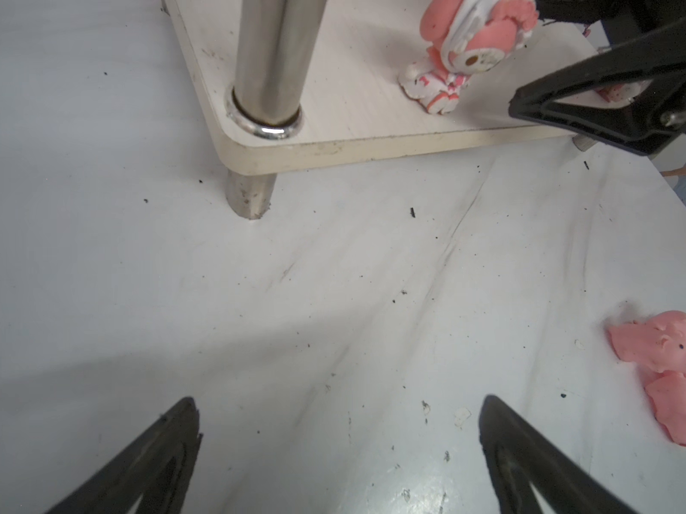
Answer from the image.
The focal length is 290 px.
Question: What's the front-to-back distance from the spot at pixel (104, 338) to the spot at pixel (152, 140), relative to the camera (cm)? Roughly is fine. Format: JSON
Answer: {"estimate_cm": 4}

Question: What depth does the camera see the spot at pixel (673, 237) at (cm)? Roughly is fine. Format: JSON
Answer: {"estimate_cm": 40}

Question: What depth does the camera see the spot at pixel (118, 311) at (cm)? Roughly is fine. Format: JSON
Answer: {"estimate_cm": 13}

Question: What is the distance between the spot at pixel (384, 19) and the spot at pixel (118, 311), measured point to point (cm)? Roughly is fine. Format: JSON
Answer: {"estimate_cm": 22}

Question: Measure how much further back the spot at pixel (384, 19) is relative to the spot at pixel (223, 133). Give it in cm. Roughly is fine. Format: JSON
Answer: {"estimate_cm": 8}

